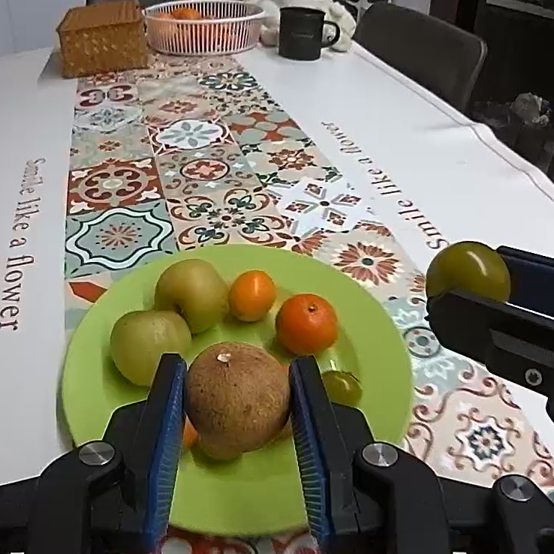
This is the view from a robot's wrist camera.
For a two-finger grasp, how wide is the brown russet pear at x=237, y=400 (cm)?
Roughly 2.5cm.
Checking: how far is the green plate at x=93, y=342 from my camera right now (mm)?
Its depth is about 286mm.
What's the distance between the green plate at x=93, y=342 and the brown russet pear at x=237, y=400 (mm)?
~210mm
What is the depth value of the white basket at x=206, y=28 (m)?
Somewhere near 0.778m.
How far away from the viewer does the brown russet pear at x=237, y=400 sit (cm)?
Close to 10.0cm.
